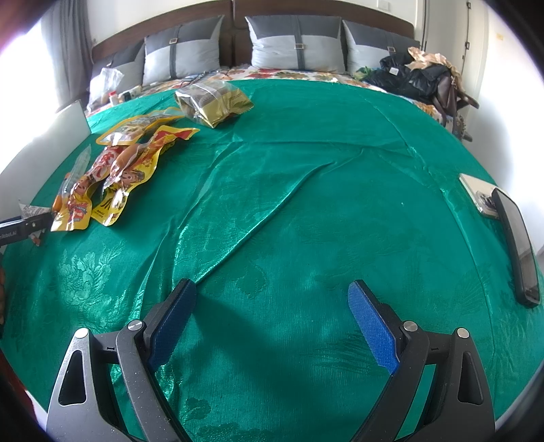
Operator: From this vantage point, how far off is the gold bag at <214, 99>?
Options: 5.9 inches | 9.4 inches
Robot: 9.4 inches
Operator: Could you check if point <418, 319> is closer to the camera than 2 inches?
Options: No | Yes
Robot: No
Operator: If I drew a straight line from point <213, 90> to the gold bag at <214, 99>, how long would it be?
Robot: 0.7 inches.
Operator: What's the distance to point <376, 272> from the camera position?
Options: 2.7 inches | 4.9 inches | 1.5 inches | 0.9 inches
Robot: 4.9 inches
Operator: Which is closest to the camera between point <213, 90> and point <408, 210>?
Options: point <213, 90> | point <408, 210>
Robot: point <408, 210>
